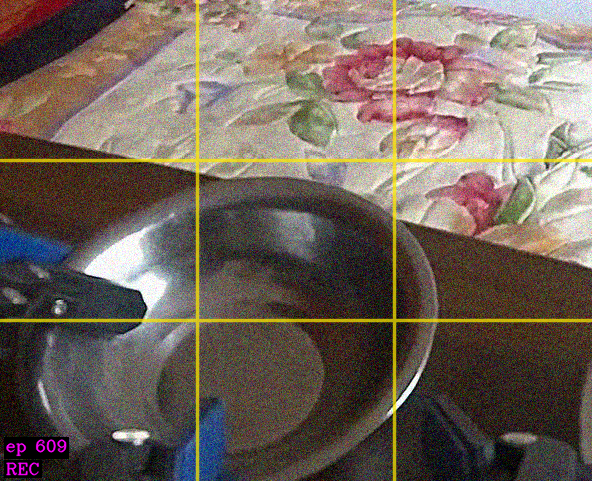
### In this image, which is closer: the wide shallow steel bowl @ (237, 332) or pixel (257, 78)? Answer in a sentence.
Between the wide shallow steel bowl @ (237, 332) and pixel (257, 78), the one that comes first in depth is the wide shallow steel bowl @ (237, 332).

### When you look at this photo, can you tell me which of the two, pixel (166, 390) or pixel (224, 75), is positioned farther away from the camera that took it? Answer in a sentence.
In this photo, of pixel (166, 390) and pixel (224, 75), the more distant one is pixel (224, 75).

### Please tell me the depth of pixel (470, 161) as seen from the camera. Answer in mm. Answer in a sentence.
The distance from the camera to pixel (470, 161) is 779 millimetres.

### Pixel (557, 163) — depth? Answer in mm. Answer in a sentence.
From the lens, pixel (557, 163) is about 751 millimetres away.

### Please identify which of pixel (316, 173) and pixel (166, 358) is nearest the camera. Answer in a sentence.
Between pixel (316, 173) and pixel (166, 358), the lens is nearest to pixel (166, 358).

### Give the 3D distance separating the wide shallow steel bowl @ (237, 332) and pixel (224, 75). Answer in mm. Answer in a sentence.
The wide shallow steel bowl @ (237, 332) and pixel (224, 75) sit about 864 millimetres from each other.

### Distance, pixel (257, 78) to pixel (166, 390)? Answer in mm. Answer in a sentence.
Taking depth into account, pixel (257, 78) and pixel (166, 390) are 860 millimetres apart.

